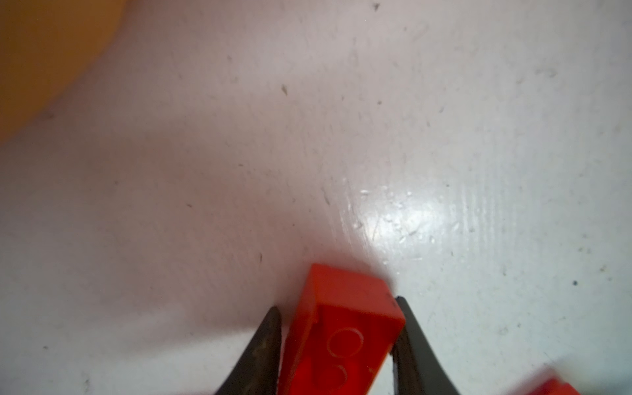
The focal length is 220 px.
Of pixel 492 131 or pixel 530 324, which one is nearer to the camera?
pixel 492 131

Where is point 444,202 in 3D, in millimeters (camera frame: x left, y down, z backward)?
(-49, 3, -86)

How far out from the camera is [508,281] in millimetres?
102

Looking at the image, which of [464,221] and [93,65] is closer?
[93,65]

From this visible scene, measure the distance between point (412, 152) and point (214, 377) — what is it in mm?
127

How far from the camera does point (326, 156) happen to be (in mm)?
77

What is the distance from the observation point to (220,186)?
0.252 feet

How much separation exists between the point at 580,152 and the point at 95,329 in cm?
20.2

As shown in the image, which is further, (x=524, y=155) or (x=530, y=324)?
(x=530, y=324)

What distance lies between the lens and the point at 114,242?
79mm

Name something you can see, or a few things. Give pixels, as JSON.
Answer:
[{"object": "red brick", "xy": [345, 328]}]

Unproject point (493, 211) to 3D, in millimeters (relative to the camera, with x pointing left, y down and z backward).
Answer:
(-71, 7, -90)

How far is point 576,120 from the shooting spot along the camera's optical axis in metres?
0.082

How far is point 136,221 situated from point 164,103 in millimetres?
40

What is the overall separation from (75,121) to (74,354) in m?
0.090

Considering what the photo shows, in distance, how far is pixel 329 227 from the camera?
0.281 ft

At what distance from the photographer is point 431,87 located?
73mm

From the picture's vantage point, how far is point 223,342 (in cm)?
9.7
